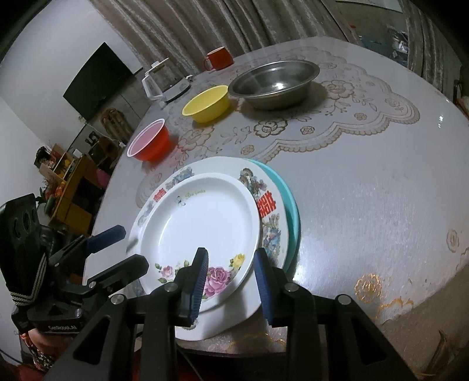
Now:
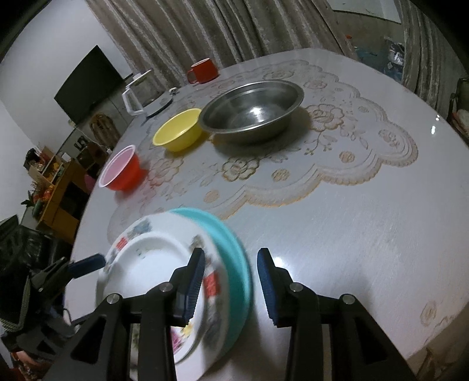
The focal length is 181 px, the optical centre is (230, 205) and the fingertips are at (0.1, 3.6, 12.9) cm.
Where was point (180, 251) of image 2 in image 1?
[231, 183]
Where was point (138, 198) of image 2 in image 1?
[169, 163]
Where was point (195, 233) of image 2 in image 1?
[243, 167]
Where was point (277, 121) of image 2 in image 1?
[300, 88]
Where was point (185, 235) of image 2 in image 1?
[233, 171]
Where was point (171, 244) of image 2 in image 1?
[219, 181]
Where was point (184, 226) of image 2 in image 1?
[231, 165]
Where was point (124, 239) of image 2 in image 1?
[163, 190]
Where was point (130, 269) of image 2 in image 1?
[169, 217]
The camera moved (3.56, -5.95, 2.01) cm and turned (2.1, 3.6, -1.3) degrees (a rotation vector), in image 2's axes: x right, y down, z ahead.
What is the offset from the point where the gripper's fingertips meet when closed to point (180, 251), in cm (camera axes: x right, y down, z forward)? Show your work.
In image 1: (231, 183)
Lens distortion: small
With the camera's turn undone = (231, 183) rotated by (-2.1, -3.6, 1.3) degrees = (220, 190)
Parallax in y = 190 - 251 = -61 px
Pixels from centre = 190 - 205 = -15 px
Depth = (focal length * move down - pixels from centre * move ahead) / parallax = (181 * (-5.95) - (-15) * 2.01) / (-61) = (-1076.95 - (-30.15)) / (-61) = -1046.8 / (-61) = 17.2 cm
Right of the camera ≈ -5.0 cm
Down from the camera ≈ 4.6 cm
From the fingertips = (right, down, depth) - fingertips = (-5.0, 4.6, 17.2) - (0.1, 3.6, 12.9) = (-5.1, 1.0, 4.3) cm
Between the fingers? no
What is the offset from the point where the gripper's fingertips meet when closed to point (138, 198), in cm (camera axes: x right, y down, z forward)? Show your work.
In image 1: (169, 163)
Lens distortion: too large to triangulate
Depth by eye ≈ 31.1 cm
Right of the camera ≈ -17.5 cm
Down from the camera ≈ -1.3 cm
From the fingertips = (right, down, depth) - fingertips = (-17.5, -1.3, 31.1) - (0.1, 3.6, 12.9) = (-17.6, -4.9, 18.2) cm
Between the fingers? no
